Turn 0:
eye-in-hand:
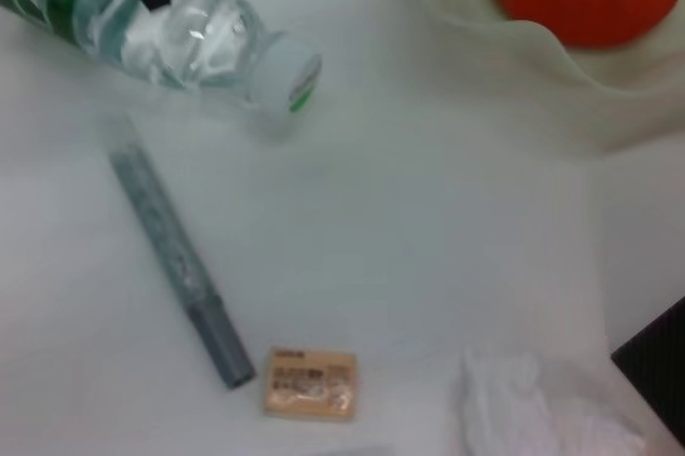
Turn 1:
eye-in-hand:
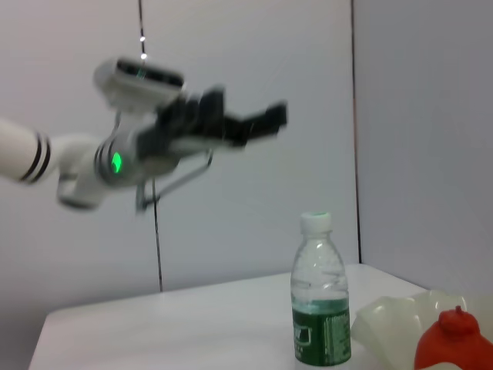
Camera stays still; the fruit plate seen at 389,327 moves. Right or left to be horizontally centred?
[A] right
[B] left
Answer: [B]
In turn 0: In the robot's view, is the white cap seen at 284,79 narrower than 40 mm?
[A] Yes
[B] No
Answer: [A]
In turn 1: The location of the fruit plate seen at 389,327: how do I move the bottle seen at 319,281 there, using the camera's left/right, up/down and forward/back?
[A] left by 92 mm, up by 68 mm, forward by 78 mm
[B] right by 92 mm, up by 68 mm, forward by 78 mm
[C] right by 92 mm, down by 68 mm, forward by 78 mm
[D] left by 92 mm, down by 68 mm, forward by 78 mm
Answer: [C]
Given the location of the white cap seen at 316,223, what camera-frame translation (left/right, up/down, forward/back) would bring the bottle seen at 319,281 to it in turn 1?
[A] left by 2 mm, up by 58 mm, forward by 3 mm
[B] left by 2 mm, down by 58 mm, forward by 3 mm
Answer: [A]
